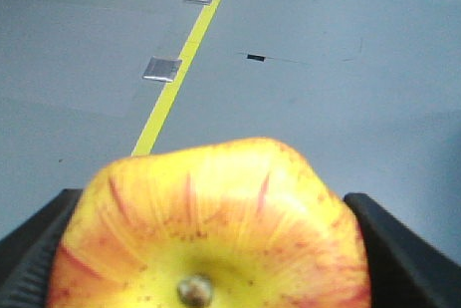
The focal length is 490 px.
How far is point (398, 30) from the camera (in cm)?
177.1
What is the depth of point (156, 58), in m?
1.800
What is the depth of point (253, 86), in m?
1.657
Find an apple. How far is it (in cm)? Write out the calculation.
Location: (216, 251)
Opposite edges: (58, 248), (363, 248)
Apparent span = 363 - 58 = 305 px
Actual span ≈ 6.2 cm
Distance from the camera = focal length * actual span / apparent span = 490 * 6.2 / 305 = 10.0 cm
